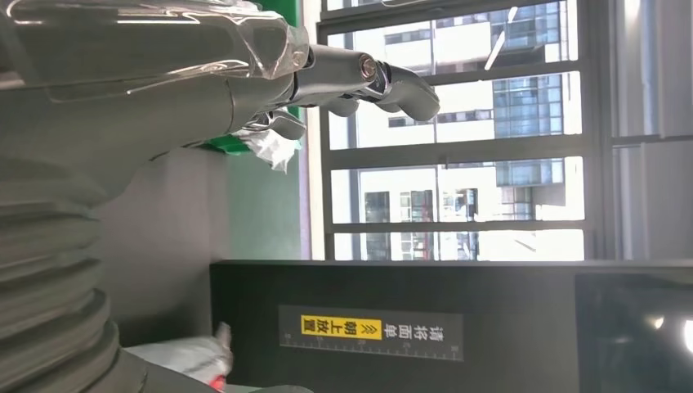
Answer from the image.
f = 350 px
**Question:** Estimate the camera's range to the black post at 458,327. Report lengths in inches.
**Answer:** approximately 13.7 in

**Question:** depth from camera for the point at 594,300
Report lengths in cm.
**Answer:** approximately 31.9 cm

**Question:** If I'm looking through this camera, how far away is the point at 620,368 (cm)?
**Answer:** approximately 31.1 cm

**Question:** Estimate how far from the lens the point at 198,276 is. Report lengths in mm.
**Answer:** approximately 425 mm

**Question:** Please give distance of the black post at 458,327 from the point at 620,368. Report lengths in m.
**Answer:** approximately 0.142 m

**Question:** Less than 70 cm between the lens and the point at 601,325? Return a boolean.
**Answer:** true

